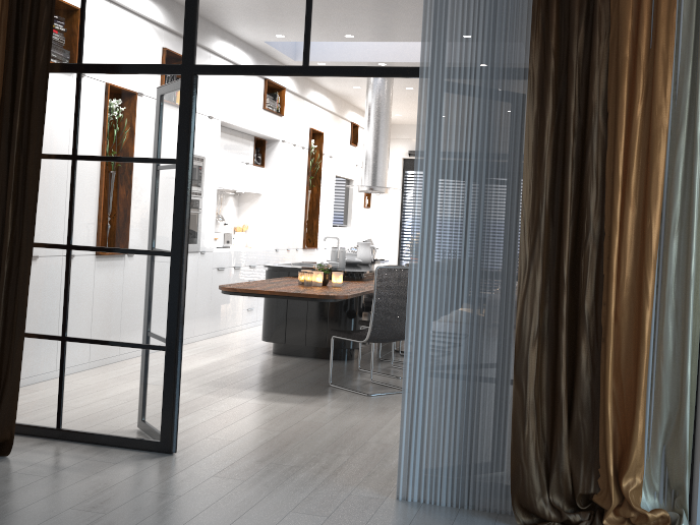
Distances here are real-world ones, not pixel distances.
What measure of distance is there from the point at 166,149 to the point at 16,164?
79cm

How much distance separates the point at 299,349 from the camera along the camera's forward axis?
8923 millimetres

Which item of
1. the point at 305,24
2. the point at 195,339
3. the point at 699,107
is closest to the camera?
the point at 699,107

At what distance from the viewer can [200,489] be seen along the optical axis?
440 cm

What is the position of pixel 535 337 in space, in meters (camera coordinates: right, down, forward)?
(0.84, 0.34, 4.09)

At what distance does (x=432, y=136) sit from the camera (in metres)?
4.36

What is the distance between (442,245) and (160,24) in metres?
2.05

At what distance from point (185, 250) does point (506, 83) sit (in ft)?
6.41

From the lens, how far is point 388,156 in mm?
11534

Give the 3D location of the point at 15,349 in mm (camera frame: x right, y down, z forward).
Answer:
(-1752, 454, 4753)

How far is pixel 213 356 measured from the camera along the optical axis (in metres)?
8.63

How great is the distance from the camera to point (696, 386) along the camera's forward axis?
4312mm

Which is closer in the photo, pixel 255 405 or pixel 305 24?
pixel 305 24

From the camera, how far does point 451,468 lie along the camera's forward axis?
4.34 metres

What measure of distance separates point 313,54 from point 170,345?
1.77 m

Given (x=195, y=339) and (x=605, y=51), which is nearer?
(x=605, y=51)

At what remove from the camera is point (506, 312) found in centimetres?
429

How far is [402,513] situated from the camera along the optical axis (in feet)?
13.8

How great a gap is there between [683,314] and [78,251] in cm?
324

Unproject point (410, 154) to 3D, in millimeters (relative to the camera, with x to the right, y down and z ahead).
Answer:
(1167, -2092, 17319)

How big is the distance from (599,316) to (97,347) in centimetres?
276

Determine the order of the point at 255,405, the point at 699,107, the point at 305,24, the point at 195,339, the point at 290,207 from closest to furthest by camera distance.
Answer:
the point at 699,107, the point at 305,24, the point at 255,405, the point at 195,339, the point at 290,207

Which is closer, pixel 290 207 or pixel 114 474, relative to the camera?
pixel 114 474
